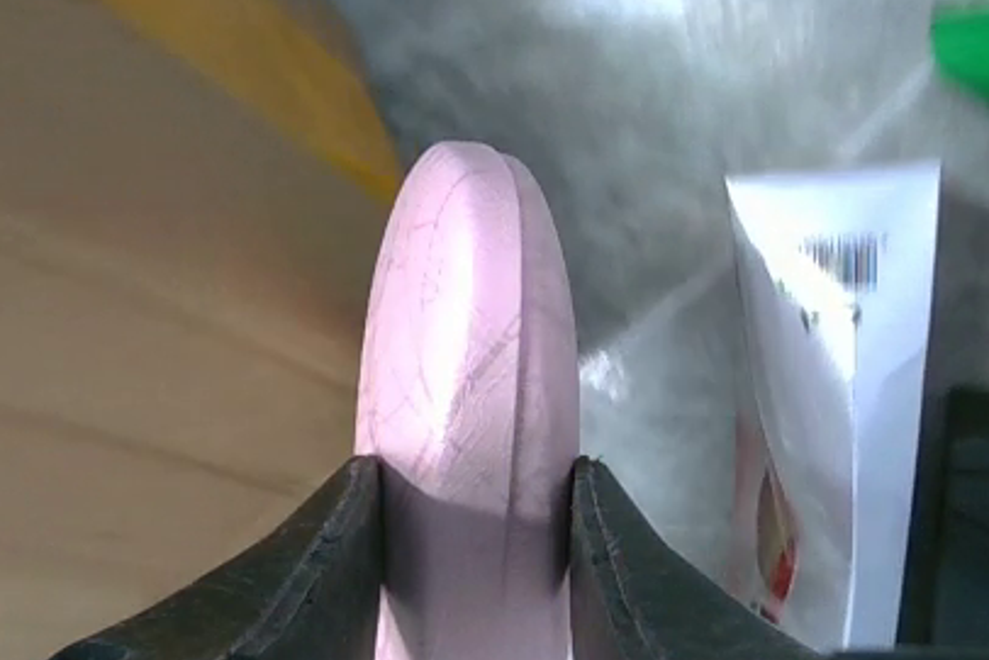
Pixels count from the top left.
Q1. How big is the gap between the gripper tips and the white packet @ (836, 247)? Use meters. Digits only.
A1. 0.09

